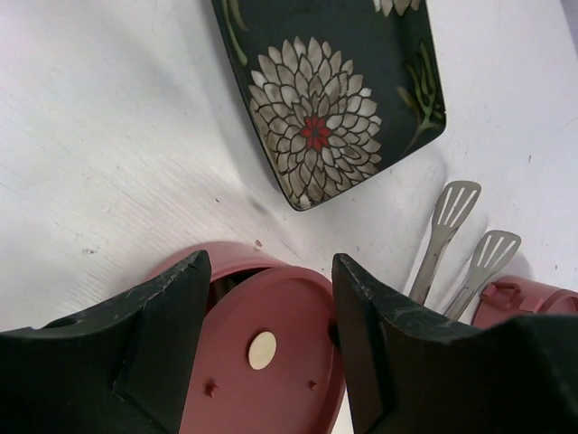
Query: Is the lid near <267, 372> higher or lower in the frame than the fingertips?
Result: lower
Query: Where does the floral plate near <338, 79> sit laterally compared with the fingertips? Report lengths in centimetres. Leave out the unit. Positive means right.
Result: 5.0
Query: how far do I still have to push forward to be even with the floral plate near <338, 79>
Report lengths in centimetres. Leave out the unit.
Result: 19.1
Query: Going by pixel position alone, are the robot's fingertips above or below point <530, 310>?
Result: above
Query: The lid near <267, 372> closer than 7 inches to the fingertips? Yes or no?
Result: yes
